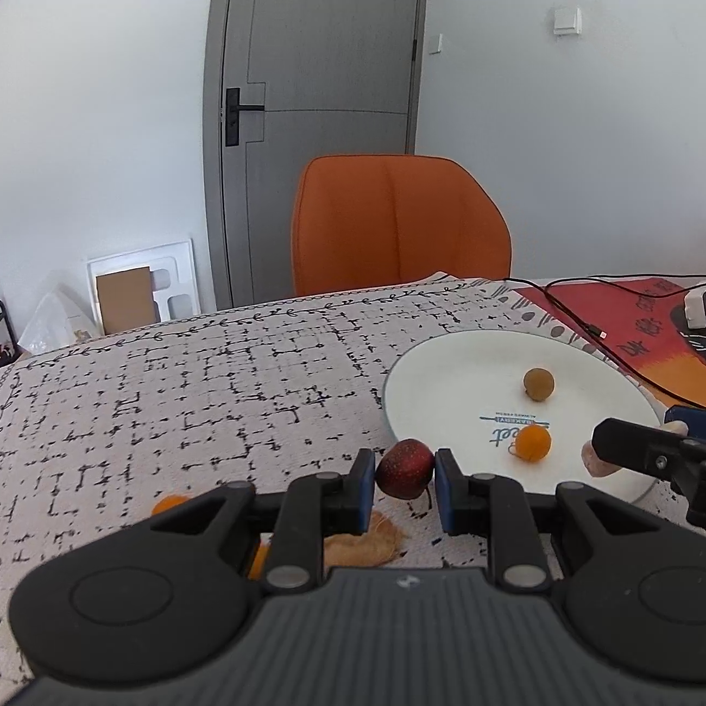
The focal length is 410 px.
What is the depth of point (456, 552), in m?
0.209
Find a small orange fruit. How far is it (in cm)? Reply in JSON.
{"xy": [530, 445], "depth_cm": 25.9}
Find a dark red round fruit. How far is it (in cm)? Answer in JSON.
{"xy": [403, 474], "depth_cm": 13.5}
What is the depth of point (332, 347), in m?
0.376
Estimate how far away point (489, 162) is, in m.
1.216
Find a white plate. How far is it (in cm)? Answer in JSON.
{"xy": [454, 393], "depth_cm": 31.7}
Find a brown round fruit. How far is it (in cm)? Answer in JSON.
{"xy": [539, 383], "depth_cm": 31.9}
